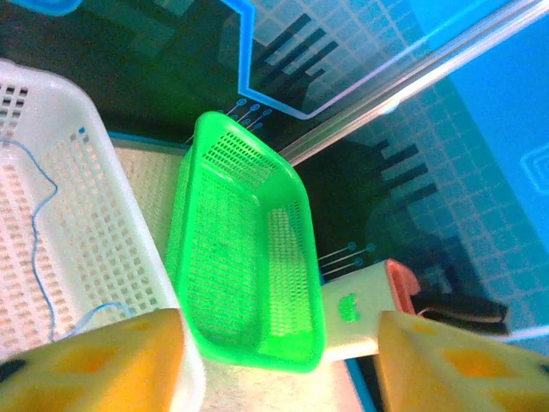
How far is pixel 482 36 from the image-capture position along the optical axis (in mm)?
568

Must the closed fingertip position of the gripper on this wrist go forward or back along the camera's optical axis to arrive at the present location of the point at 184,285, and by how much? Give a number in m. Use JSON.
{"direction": "forward", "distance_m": 0.256}

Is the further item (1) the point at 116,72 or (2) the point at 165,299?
(1) the point at 116,72

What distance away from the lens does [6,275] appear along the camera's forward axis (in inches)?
12.12

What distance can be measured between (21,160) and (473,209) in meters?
0.69

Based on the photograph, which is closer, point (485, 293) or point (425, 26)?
point (425, 26)

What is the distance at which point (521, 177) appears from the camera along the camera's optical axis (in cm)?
56.5

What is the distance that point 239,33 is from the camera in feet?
1.35

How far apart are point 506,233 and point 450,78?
30.2 centimetres

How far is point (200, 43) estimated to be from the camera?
404 mm

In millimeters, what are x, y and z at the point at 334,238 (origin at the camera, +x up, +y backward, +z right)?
(-75, -770, 137)

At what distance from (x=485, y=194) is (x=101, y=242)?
0.61 m

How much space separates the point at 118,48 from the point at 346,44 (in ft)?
1.07

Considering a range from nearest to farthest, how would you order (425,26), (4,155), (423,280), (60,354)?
1. (60,354)
2. (4,155)
3. (425,26)
4. (423,280)

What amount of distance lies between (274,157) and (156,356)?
561mm

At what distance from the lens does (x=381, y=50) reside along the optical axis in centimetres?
55.4

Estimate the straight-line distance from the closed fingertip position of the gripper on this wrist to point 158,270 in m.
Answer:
0.26

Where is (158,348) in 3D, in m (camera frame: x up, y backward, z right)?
(-0.033, -0.076, -0.027)

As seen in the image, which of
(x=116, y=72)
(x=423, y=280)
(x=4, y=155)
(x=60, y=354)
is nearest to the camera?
(x=60, y=354)

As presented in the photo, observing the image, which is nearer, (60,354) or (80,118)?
(60,354)

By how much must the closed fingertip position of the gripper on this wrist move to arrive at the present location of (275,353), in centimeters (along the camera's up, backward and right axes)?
(-18.7, -40.5, 0.1)

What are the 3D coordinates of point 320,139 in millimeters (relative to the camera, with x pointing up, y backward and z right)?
(148, -752, 103)

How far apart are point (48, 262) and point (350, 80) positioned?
0.54 m

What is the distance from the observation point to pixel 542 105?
54.7 cm

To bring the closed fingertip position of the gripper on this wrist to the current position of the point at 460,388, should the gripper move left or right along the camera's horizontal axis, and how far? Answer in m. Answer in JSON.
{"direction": "right", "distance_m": 0.030}

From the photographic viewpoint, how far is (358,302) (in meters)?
0.54

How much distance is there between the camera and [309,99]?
624 millimetres
